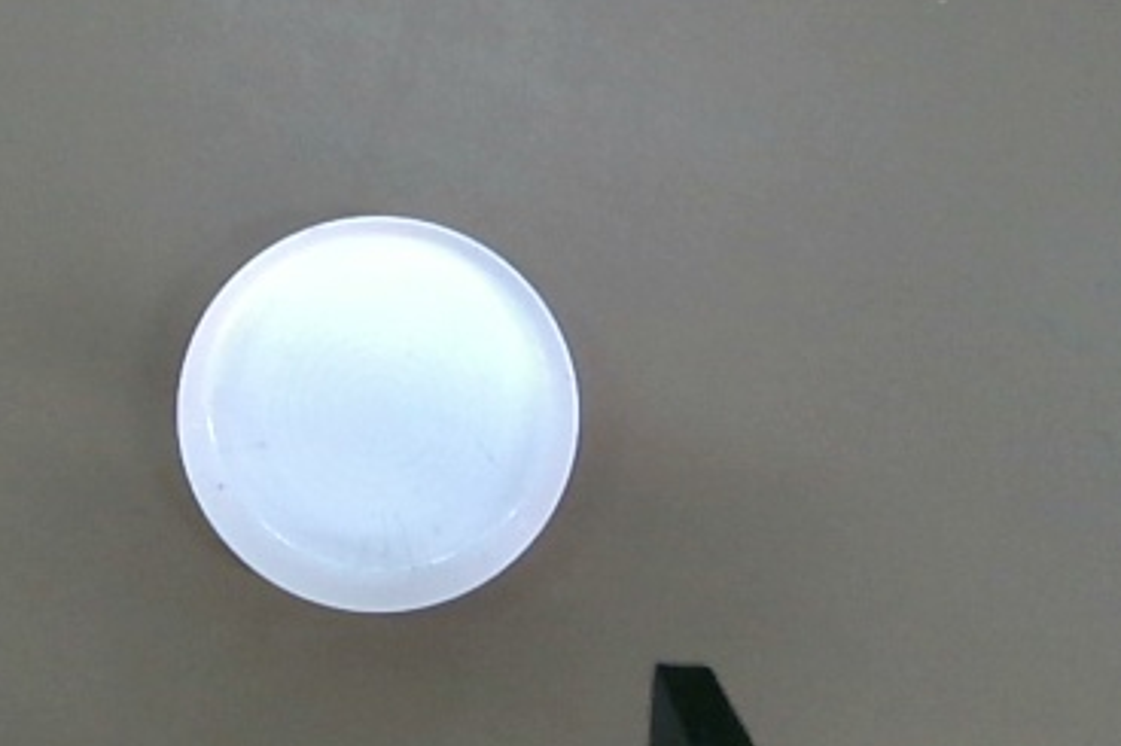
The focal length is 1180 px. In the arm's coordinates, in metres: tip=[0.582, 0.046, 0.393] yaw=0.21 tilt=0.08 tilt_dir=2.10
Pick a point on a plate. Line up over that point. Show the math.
Plate: pixel (376, 394)
Spot straight below the gripper: (384, 353)
Error right in the image ≈ -0.004 m
Error up in the image ≈ -0.020 m
Image right, in the arm's axes = (cos(yaw), sin(yaw)) = (cos(0.21), sin(0.21)) = (0.978, 0.208)
Image up, in the arm's axes = (-sin(yaw), cos(yaw)) = (-0.208, 0.978)
Move = error right · image right + error up · image up = -0.004 · (0.978, 0.208) + (-0.020) · (-0.208, 0.978) = (0.000, -0.020) m
New position = tip + move = (0.582, 0.046) + (0.000, -0.020) = (0.582, 0.026) m
Distance to move = √(0.000² + (-0.020)²) = 0.02000 m
Lined up before moving (within 0.02 m)? 0.02000 ≥ 0.02, so no
